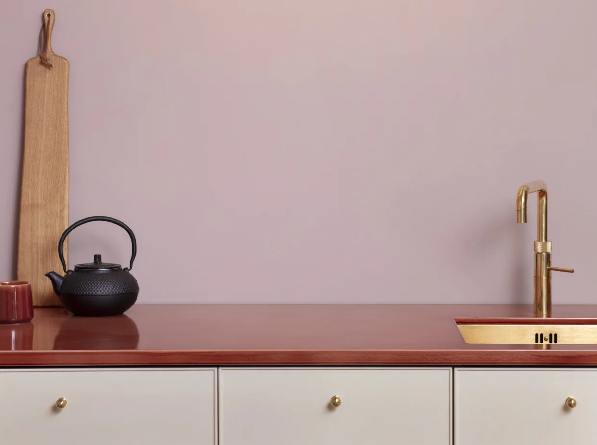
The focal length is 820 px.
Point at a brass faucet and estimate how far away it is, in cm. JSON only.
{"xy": [539, 247], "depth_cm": 236.4}
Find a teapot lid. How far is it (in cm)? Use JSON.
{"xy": [97, 264], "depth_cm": 229.3}
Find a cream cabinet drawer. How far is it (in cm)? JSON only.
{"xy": [328, 423], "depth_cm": 190.8}
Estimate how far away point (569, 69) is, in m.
2.496
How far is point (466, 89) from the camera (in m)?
2.499
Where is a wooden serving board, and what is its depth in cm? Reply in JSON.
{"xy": [45, 171], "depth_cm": 243.8}
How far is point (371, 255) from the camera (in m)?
2.516
